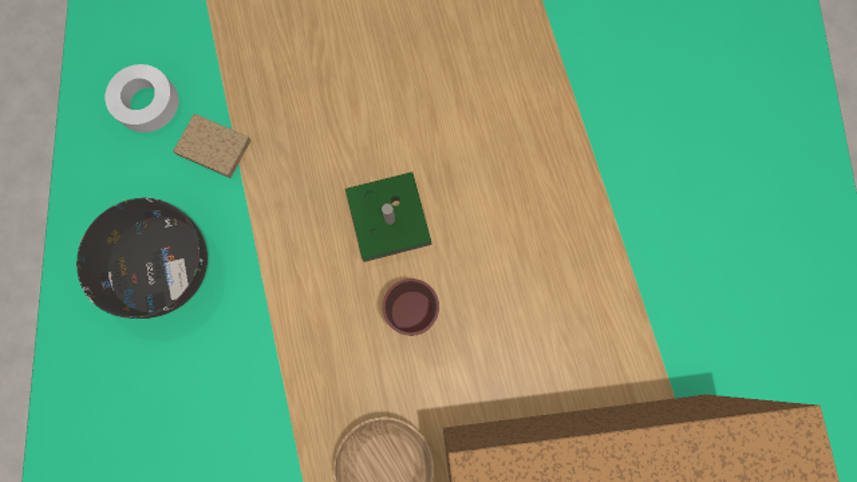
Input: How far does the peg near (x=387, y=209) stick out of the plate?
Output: Roughly 3.5 cm.
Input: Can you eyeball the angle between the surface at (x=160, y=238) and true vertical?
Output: Roughly 90 degrees.
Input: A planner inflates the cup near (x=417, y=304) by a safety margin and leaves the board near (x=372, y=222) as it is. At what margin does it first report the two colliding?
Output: Roughly 3.4 cm.
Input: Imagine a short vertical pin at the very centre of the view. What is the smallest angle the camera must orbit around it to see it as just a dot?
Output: Roughly 12 degrees.
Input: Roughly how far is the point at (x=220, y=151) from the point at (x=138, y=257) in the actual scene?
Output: Roughly 12.0 cm.
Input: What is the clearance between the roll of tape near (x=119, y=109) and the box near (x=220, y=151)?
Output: Roughly 2.2 cm.
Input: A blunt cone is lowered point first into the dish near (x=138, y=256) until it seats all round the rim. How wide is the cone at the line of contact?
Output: Roughly 10.1 cm.
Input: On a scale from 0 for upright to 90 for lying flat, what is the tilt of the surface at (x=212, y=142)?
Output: Roughly 90 degrees.
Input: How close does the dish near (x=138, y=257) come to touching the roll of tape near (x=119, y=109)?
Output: Roughly 7.9 cm.
